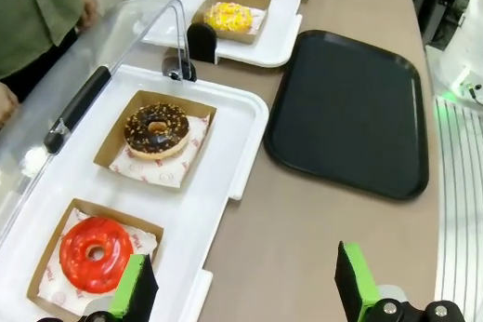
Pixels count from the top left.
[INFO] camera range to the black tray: 0.514 m.
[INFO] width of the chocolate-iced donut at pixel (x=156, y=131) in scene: 0.091 m.
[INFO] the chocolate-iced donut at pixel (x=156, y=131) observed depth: 0.451 m.
